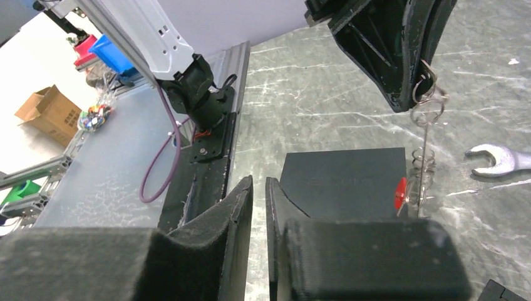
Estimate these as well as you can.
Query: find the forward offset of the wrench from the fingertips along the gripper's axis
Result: 0.096 m
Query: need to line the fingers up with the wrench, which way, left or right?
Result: Right
